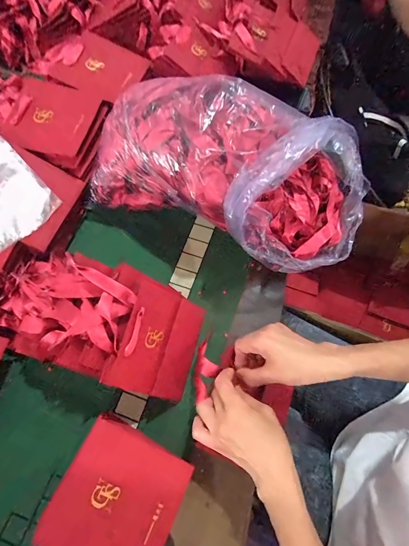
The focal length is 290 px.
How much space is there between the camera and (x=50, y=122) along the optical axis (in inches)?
20.30

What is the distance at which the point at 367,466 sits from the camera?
0.421 metres

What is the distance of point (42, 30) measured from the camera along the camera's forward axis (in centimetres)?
66.9

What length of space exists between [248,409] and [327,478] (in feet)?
0.790

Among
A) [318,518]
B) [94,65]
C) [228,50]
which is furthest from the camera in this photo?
[228,50]

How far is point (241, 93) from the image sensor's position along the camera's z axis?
411 millimetres

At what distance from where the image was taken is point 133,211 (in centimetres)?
55.1

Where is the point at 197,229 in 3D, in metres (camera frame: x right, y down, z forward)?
(-0.013, -0.080, 0.546)

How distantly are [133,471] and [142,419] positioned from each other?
0.228ft

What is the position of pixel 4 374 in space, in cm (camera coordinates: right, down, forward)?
(-30.0, 15.2, 44.0)

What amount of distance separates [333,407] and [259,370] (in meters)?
0.234

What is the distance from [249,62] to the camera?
2.047ft

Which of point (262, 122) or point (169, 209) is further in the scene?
point (169, 209)

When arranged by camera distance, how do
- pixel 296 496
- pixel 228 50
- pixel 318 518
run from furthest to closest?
pixel 228 50, pixel 318 518, pixel 296 496

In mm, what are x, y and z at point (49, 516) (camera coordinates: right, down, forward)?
(-176, 276, 334)

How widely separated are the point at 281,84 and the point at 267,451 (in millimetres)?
709

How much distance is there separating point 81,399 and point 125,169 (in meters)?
0.366

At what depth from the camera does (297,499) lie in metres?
0.312

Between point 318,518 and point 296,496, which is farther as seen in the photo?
point 318,518

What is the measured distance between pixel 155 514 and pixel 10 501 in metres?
0.203

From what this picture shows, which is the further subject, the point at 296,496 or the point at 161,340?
the point at 161,340

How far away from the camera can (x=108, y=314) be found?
1.210 feet

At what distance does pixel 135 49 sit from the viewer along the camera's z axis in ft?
2.232
